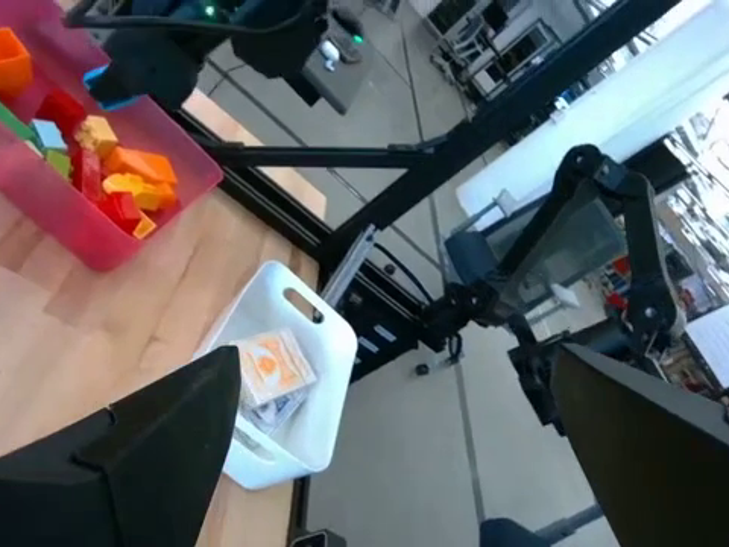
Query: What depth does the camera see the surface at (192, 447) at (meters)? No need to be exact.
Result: Depth: 0.08m.
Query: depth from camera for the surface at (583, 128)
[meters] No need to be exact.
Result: Close to 3.41m.
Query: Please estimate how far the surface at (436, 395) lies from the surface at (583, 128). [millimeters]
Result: Just about 2202mm.
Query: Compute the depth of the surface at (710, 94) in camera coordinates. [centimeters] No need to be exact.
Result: The surface at (710, 94) sits about 320cm away.
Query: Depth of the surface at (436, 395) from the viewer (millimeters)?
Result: It's 2432mm away.
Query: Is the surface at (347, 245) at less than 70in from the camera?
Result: yes
